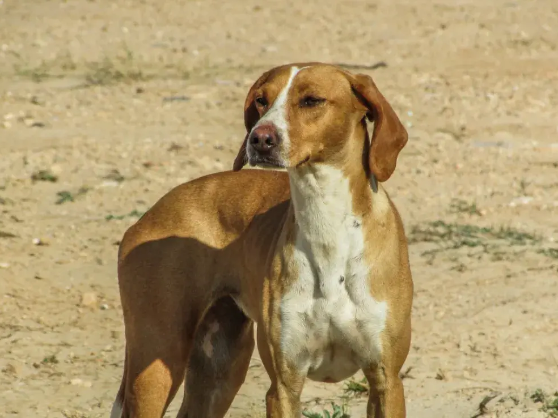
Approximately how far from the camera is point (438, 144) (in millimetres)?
20755

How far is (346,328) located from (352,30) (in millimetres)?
19872

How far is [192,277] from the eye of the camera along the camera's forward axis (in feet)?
33.6

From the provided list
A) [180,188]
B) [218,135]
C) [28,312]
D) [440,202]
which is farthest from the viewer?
[218,135]

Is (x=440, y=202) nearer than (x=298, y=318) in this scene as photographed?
No

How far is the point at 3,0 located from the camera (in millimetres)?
30764

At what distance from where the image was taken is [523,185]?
1844cm

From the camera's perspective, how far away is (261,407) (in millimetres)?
12509

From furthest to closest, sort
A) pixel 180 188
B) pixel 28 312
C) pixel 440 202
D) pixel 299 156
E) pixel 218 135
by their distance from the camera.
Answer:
pixel 218 135, pixel 440 202, pixel 28 312, pixel 180 188, pixel 299 156

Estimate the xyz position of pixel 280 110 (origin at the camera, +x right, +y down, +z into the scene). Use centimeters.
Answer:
(1, -38, 883)

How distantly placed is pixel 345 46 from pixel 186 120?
5.68 m

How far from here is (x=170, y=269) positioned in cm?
1021

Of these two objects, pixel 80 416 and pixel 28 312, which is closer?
pixel 80 416

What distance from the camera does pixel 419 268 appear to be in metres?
15.3

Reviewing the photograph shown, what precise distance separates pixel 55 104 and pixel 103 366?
10.0 meters

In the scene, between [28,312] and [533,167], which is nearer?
[28,312]

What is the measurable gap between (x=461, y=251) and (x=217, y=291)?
5.54m

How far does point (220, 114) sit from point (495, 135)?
2762 millimetres

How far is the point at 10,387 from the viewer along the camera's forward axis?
13122 millimetres

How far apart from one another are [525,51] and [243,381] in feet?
52.4

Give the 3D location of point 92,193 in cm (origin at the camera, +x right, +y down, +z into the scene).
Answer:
(-153, -13, 1878)

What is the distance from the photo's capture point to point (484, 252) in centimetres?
1551

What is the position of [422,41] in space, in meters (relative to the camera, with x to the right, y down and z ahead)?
(1.73, -2.01, 27.55)
